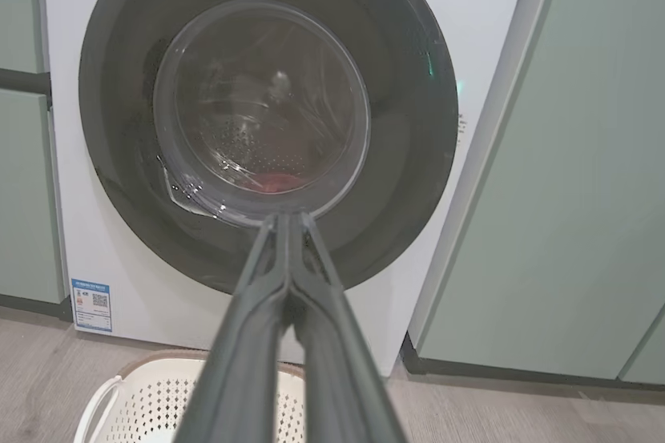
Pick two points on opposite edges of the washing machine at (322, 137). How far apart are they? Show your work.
Actual span ≈ 60.0 cm
Edges: (54, 137), (469, 137)
Span in the image = 469 - 54 = 415 px
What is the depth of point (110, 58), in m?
0.505
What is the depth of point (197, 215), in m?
0.597
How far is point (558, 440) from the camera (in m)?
0.697
